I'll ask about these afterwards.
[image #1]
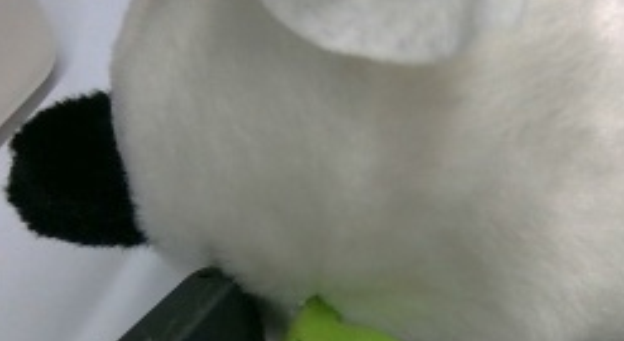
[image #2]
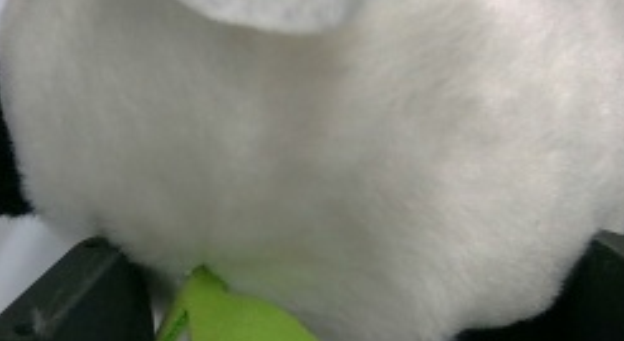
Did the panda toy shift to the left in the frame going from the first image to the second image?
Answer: yes
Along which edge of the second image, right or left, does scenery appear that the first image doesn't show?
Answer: right
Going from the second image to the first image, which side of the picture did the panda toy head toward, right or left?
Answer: right
